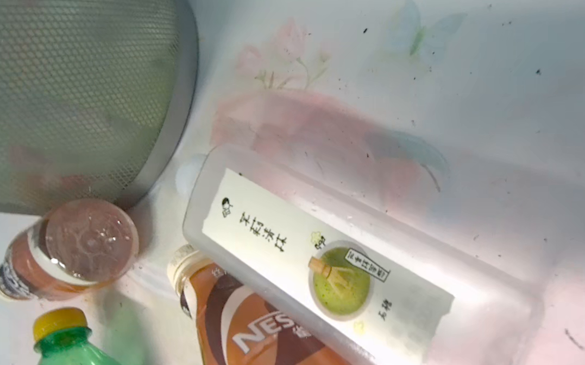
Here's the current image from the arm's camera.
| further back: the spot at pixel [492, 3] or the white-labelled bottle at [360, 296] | The spot at pixel [492, 3]. |
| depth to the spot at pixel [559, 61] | 16.6 centimeters. |
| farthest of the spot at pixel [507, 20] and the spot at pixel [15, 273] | The spot at pixel [15, 273]. |
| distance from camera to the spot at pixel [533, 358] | 14.2 centimeters. |
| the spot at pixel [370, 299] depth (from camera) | 13.8 centimeters. |
